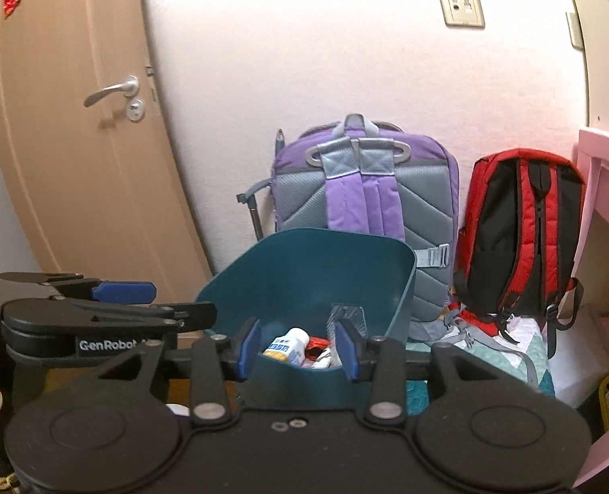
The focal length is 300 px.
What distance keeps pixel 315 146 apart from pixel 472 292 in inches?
16.12

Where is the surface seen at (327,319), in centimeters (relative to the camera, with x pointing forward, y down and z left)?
(47.3, 11.8, -3.8)

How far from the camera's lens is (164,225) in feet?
2.360

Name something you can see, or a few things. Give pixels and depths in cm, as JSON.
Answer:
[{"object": "lever handle", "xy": [112, 89], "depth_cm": 48.9}, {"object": "wooden door", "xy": [76, 151], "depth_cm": 61.0}]

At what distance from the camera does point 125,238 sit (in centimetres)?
74.5

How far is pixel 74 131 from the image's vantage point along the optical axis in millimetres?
581

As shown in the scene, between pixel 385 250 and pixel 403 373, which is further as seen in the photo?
pixel 385 250

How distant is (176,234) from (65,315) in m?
0.678

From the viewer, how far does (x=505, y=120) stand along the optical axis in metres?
0.446

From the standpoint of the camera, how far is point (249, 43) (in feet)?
1.715

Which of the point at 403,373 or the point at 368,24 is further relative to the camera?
the point at 368,24

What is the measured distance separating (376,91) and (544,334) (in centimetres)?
62.1

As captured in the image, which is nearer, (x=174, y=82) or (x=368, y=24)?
(x=368, y=24)

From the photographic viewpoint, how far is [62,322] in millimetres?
88

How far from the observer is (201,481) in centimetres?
3.5

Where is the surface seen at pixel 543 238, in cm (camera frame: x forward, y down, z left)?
(43.4, -2.0, -45.6)

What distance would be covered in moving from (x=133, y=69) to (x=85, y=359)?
69.5 cm

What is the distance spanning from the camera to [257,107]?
600 millimetres
